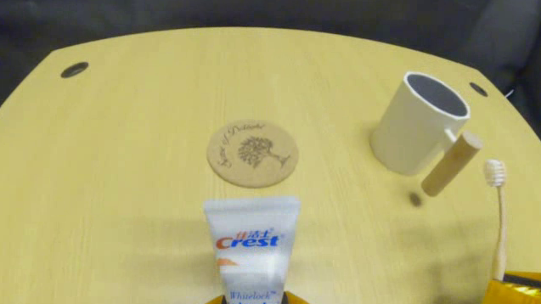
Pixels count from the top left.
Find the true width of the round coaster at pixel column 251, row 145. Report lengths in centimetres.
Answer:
9.6 cm
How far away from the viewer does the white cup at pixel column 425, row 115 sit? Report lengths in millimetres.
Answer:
207 mm
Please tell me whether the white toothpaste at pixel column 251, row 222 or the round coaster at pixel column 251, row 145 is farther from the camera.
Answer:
The round coaster
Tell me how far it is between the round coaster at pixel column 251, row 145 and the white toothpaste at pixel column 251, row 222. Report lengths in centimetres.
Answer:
18.8 cm
